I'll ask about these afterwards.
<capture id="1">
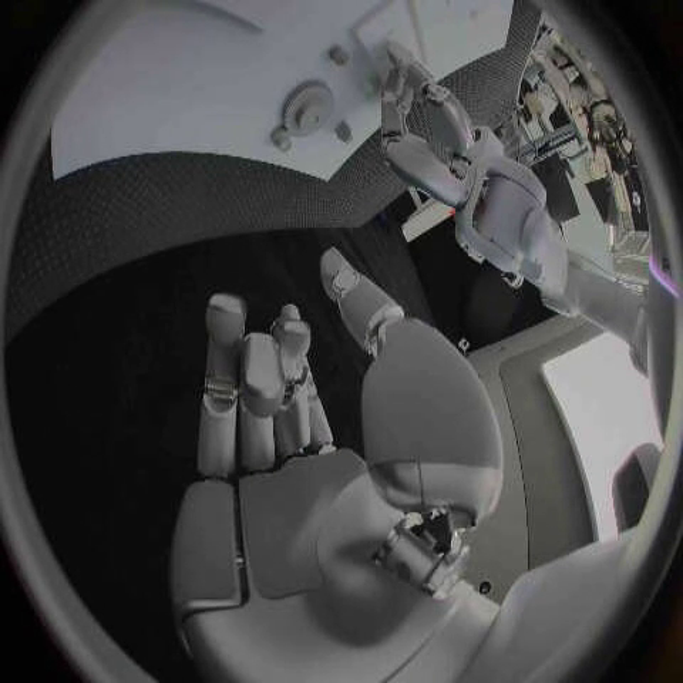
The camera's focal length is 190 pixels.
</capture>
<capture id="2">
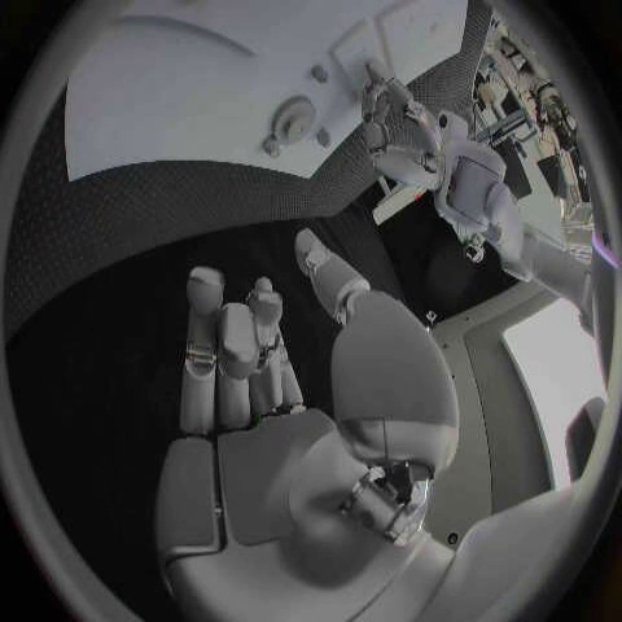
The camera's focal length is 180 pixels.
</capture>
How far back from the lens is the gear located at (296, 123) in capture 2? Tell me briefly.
Roughly 166 mm.

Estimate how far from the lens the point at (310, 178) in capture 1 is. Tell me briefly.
About 291 mm.

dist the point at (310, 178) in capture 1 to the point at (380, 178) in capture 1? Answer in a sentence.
The distance is about 235 mm.

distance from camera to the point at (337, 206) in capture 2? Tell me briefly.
Roughly 656 mm.

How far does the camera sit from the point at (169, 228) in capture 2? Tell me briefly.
Depth: 203 mm.

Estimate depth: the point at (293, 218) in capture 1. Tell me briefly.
About 387 mm from the camera.

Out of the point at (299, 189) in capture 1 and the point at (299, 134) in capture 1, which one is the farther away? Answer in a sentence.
The point at (299, 189) in capture 1 is deeper.

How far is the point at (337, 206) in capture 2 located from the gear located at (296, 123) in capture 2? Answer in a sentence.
That's roughly 533 mm.

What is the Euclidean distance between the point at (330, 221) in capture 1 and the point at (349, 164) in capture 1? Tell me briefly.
Just about 215 mm.

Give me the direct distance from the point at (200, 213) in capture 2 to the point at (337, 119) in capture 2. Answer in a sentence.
That's roughly 250 mm.

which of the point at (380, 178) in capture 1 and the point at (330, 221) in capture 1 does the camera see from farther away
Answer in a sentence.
I think the point at (330, 221) in capture 1.

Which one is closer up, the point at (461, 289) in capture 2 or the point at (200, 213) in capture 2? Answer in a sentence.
The point at (200, 213) in capture 2 is the nearer one.

